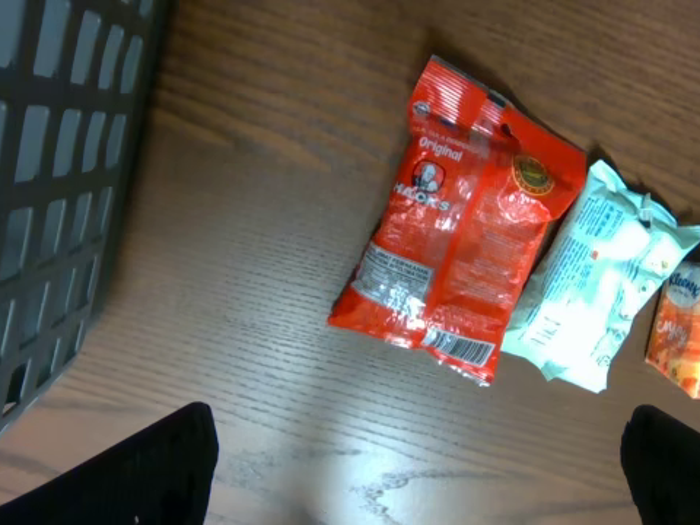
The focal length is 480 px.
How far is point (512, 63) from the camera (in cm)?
27.9
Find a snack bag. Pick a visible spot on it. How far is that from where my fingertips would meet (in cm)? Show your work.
Where the fingertips would meet: at (410, 431), depth ≈ 9.5 cm
Snack bag: at (492, 174), depth ≈ 25.8 cm
Forward = object depth - fingertip depth = 25.8 - 9.5 = 16.3 cm
Right of the fingertips ≈ 4.3 cm
Down from the fingertips ≈ -8.2 cm
Straight-line distance = √(forward² + right² + down²) = √(16.3² + 4.3² + (-8.2)²) = 18.7 cm
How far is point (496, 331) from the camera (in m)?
0.282
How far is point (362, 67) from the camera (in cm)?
27.3
